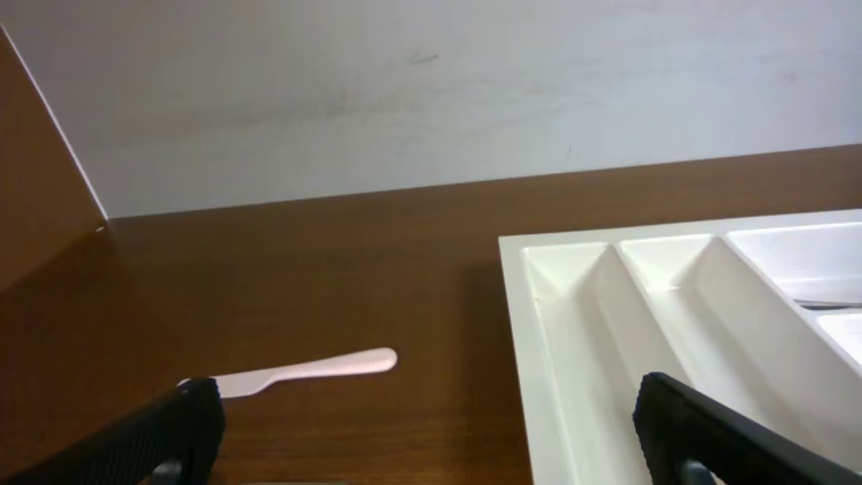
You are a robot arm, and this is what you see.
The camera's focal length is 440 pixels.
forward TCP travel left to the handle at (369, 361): 188 mm.
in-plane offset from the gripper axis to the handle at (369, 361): 48 mm to the left, 154 mm down.
